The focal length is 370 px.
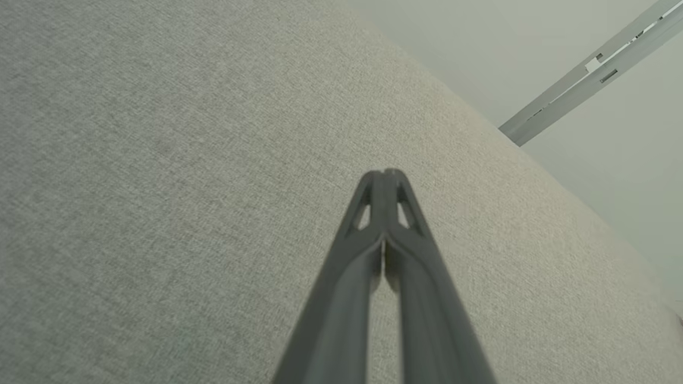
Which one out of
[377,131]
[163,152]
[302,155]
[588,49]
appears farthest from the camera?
[588,49]

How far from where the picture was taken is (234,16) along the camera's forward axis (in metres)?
0.265

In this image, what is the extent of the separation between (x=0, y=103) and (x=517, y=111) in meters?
0.817

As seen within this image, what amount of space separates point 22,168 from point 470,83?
0.753 meters

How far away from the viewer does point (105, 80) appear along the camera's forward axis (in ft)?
0.599

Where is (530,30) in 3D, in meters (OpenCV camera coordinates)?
(0.357, -0.305, 0.649)

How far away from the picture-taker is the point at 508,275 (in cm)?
27.5

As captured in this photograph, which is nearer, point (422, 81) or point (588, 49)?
point (422, 81)

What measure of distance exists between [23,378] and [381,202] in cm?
12.9

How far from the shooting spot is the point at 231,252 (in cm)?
17.5

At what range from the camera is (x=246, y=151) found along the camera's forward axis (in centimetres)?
20.5

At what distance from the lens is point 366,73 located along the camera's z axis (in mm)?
323

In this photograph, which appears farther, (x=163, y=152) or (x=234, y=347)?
(x=163, y=152)

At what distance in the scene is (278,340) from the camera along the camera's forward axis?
168 mm

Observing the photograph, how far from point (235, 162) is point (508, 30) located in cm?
66.3

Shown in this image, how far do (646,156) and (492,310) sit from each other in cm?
77.1

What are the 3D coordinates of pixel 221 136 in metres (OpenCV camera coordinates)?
(-0.064, -0.030, 0.201)

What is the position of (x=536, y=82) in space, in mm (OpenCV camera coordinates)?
(401, -225, 712)

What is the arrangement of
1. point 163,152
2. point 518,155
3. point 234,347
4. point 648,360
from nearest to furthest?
point 234,347
point 163,152
point 648,360
point 518,155

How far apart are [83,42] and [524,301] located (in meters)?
0.320

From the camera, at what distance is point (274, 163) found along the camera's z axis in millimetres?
210

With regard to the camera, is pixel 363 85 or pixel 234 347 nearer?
pixel 234 347

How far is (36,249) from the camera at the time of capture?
0.139 meters
